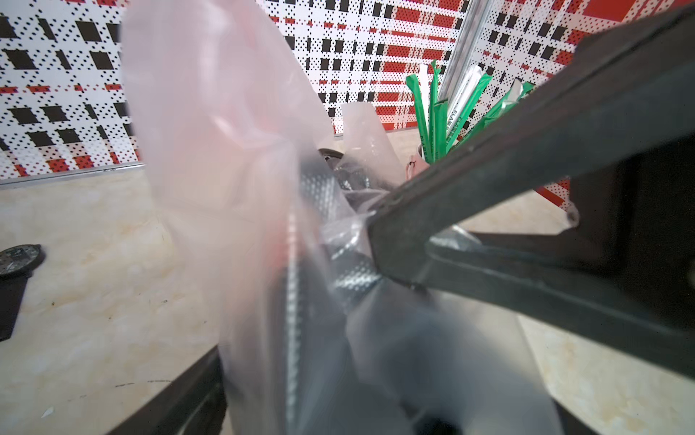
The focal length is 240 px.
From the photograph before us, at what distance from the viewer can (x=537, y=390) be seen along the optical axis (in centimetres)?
7.0

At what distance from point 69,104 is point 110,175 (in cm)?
10.9

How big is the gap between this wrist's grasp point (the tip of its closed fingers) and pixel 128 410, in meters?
0.234

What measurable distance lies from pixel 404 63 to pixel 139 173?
610mm

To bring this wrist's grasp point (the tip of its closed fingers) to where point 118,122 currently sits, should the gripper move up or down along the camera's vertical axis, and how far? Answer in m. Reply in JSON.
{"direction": "up", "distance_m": 0.196}

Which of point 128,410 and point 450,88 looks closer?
point 128,410

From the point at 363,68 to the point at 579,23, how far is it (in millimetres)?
431

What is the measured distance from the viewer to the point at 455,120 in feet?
1.223

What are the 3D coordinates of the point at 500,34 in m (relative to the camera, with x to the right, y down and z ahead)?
(0.363, -0.410, 0.591)

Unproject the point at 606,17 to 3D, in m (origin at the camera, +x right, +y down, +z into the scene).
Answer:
(0.467, -0.339, 0.445)

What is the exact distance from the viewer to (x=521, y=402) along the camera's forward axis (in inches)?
2.68

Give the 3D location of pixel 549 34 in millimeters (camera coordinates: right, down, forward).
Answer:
(422, -360, 517)

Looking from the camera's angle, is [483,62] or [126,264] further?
[483,62]

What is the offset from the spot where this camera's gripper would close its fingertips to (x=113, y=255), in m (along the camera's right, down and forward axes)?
(-0.285, -0.006, 0.197)

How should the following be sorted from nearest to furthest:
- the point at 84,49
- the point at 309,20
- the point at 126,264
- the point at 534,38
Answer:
the point at 126,264 → the point at 84,49 → the point at 309,20 → the point at 534,38

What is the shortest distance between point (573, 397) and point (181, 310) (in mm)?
431

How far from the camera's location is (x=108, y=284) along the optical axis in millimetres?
268

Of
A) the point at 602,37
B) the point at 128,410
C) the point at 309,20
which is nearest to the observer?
the point at 602,37

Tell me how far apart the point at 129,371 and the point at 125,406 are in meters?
0.026

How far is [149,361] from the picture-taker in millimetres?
226

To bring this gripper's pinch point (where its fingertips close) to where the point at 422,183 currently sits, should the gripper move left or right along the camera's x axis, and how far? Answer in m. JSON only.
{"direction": "right", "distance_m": 0.017}

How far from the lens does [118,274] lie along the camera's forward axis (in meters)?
0.276

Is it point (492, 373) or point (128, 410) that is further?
point (128, 410)

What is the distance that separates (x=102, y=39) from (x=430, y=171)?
0.517 m

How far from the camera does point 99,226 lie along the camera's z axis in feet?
1.038

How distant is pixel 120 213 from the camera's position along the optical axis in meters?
0.336

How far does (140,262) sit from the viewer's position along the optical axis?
11.44 inches
